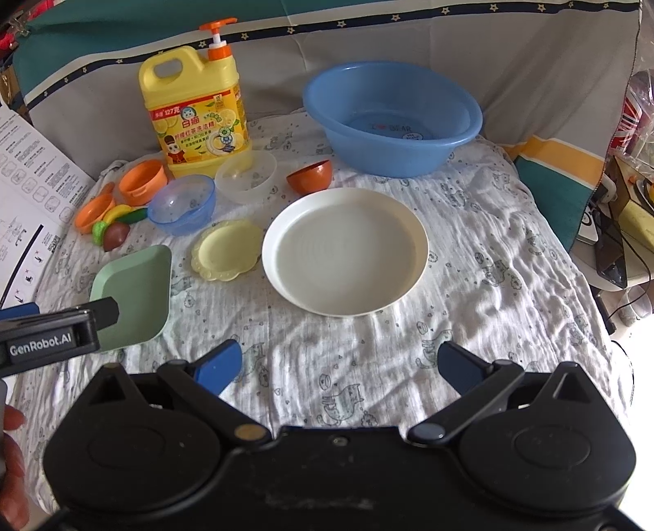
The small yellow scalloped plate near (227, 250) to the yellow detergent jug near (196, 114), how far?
My estimate is 21.1 centimetres.
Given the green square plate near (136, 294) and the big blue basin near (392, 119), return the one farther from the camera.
That would be the big blue basin.
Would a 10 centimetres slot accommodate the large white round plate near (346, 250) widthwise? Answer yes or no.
no
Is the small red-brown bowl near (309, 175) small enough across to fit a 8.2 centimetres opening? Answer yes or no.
yes
